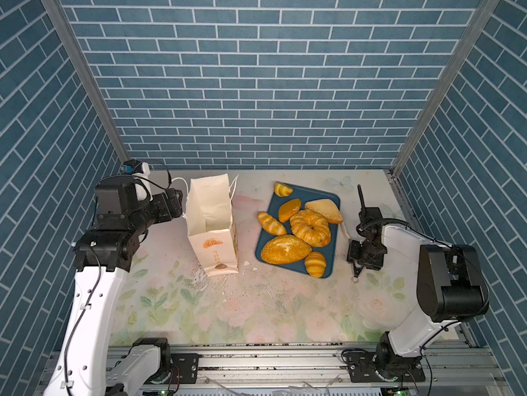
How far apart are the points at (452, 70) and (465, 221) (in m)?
0.492
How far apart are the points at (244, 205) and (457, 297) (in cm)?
77.1
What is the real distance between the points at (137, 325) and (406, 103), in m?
1.188
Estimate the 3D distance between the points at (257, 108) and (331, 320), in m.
0.765
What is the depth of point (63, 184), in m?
0.821
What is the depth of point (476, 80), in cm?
83.2
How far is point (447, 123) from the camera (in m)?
0.959
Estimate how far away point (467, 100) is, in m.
0.872
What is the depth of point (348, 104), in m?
1.036
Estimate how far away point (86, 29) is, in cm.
84.3
